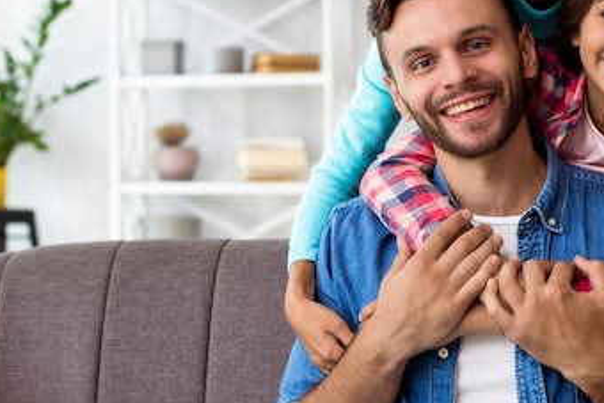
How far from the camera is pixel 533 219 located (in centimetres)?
176

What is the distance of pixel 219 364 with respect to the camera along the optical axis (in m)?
1.99

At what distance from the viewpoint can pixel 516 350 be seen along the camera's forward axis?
5.56 ft

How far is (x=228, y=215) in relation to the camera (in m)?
5.37

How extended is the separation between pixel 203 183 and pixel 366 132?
10.0ft

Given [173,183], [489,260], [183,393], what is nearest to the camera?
[489,260]

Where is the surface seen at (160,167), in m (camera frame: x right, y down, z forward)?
(-0.54, -0.13, 5.09)

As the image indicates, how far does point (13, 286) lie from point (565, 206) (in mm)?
893

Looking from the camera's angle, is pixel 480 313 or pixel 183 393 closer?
pixel 480 313

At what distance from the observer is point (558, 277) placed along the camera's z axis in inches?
63.0

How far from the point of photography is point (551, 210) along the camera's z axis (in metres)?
1.76

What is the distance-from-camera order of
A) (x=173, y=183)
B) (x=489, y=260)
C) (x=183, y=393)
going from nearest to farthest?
(x=489, y=260) → (x=183, y=393) → (x=173, y=183)

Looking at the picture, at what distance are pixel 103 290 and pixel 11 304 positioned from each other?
153 mm

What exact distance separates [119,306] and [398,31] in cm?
63

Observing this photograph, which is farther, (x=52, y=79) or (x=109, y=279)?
(x=52, y=79)

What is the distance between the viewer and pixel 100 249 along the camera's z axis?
214cm

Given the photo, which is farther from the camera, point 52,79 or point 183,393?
point 52,79

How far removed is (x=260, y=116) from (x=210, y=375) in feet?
11.1

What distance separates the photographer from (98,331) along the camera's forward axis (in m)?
2.06

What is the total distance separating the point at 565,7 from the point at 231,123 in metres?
3.55

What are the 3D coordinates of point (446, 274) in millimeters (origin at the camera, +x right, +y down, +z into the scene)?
(180, 91, 1652)

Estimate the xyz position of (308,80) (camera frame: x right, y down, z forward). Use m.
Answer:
(0.02, -0.45, 4.88)

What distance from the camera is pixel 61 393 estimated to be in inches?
80.3
